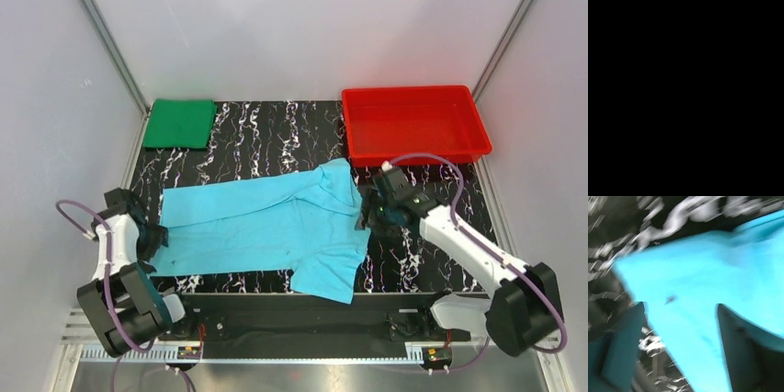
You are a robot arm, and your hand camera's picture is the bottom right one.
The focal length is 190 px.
### How far is the blue shirt near 760,276 laterally from where the fingertips are?
a. 0.088 metres to the left b. 0.088 metres to the right
b. 0.088 metres to the right

### tcp to the blue shirt near 760,276 along the approach axis, how far
a. 0.136 metres b. 0.298 metres c. 0.062 metres d. 0.655 metres
c. 0.062 metres

